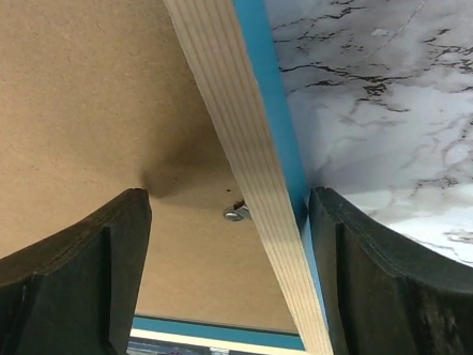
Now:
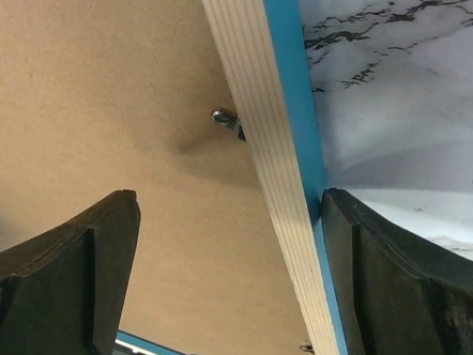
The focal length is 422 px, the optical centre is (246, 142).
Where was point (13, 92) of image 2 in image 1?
out of view
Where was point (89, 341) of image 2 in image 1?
on the gripper
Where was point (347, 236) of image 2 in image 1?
on the gripper
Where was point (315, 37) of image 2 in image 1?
moved
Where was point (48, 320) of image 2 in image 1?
on the gripper
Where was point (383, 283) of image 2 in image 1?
on the gripper
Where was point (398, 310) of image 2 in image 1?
on the gripper
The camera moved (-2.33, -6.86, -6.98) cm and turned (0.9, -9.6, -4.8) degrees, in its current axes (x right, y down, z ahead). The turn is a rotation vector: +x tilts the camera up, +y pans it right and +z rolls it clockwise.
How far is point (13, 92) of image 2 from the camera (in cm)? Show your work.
Match in image 1: out of view, so can't triangulate
Estimated depth ≈ 18.2 cm
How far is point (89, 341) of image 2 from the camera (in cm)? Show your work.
Match in image 1: it moves with the camera, so can't triangulate
Estimated depth ≈ 9.8 cm
